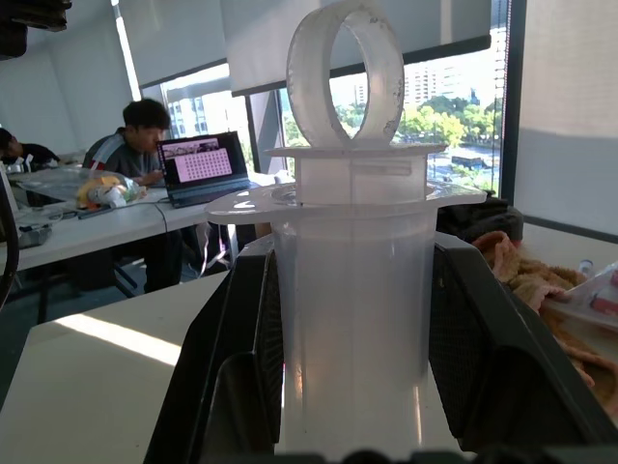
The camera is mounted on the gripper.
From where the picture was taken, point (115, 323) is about 20.4 inches away.
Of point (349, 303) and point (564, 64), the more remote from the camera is point (564, 64).
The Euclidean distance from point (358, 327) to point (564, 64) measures 36.7 inches.
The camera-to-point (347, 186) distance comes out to 2.9 inches.
